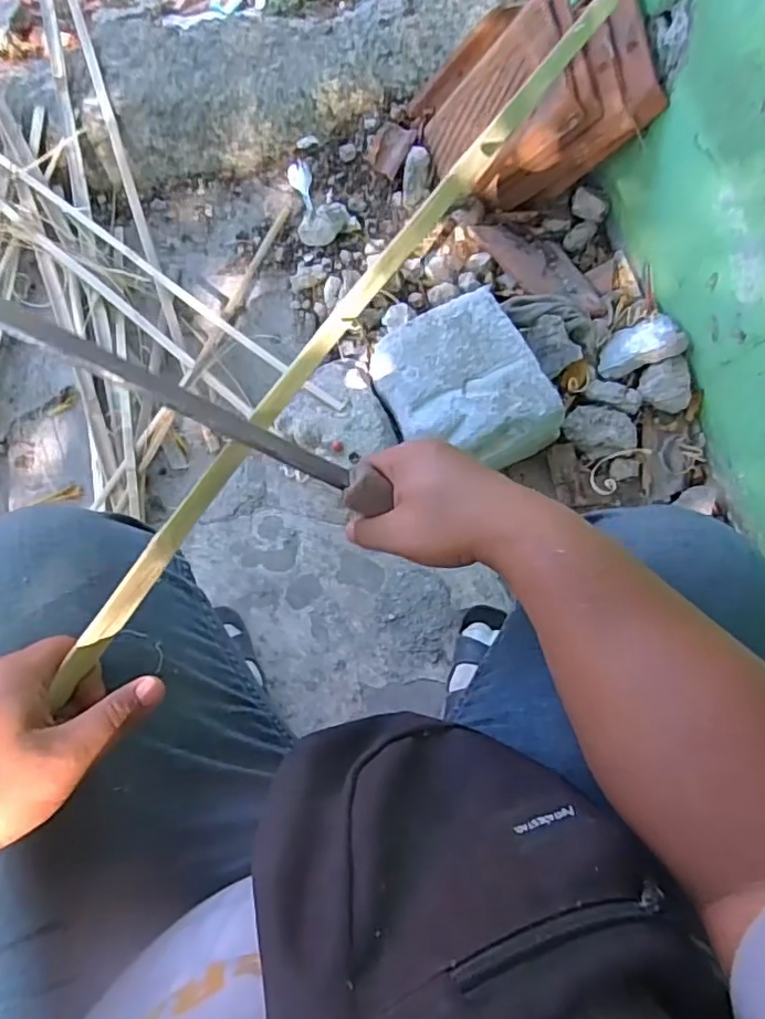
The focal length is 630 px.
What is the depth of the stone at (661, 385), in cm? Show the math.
Opposite edges: (674, 357), (674, 415)
Real span ≈ 7.7 cm
Apparent span = 415 - 357 = 58 px
Depth = focal length * real span / apparent span = 630 * 7.7 / 58 = 83.6 cm
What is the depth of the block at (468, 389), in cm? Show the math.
Opposite edges: (423, 313), (508, 467)
Real span ≈ 23.5 cm
Apparent span = sqrt((508 - 423)^2 + (467 - 313)^2) = 176 px
Depth = focal length * real span / apparent span = 630 * 23.5 / 176 = 84.1 cm
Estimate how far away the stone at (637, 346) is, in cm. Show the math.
Opposite edges: (597, 369), (685, 333)
Real span ≈ 13.0 cm
Apparent span = sqrt((685 - 597)^2 + (369 - 333)^2) = 95 px
Depth = focal length * real span / apparent span = 630 * 13.0 / 95 = 86.2 cm
